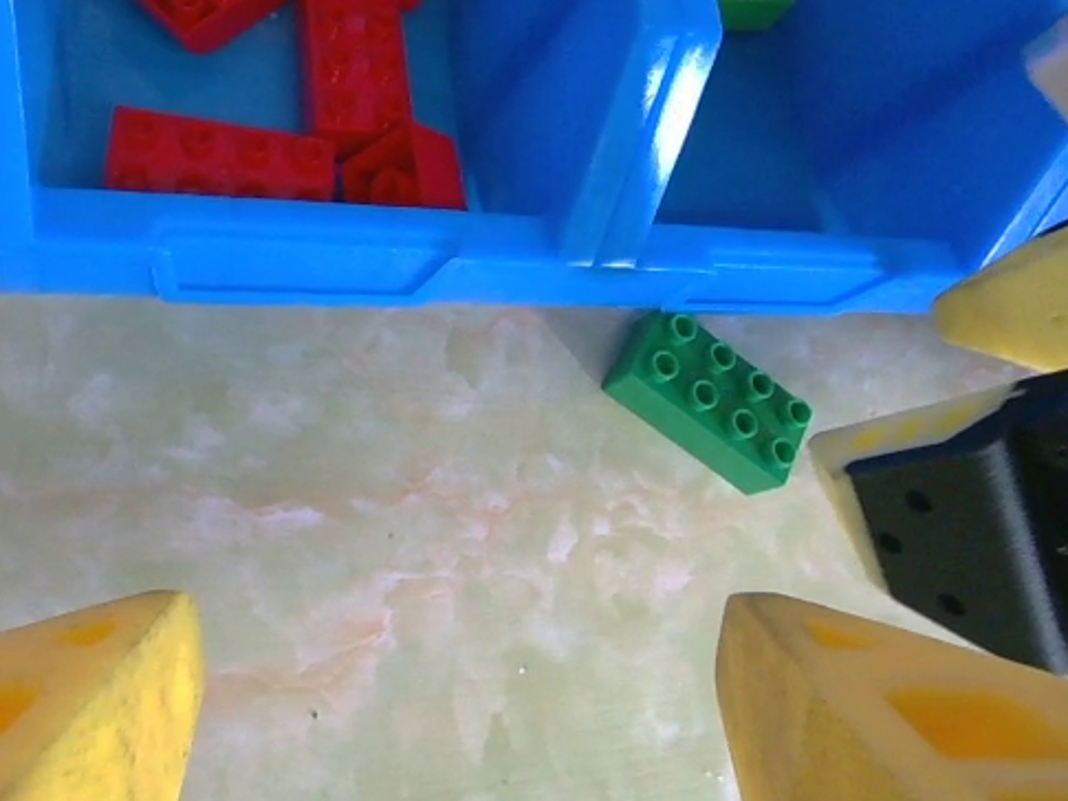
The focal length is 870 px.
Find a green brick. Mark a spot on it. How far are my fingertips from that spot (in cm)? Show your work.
Where the fingertips would meet: pixel (459, 582), depth ≈ 9.5 cm
Green brick: pixel (677, 377), depth ≈ 27.8 cm
Forward = object depth − fingertip depth = 27.8 − 9.5 = 18.3 cm
Right of the fingertips ≈ 7.2 cm
Down from the fingertips ≈ -0.9 cm
Distance = √(forward² + right² + down²) = √(18.3² + 7.2² + (-0.9)²) = 19.7 cm
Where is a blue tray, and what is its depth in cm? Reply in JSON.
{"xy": [873, 148], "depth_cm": 32.5}
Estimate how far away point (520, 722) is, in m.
0.243
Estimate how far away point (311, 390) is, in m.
0.257
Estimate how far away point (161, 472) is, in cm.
23.6
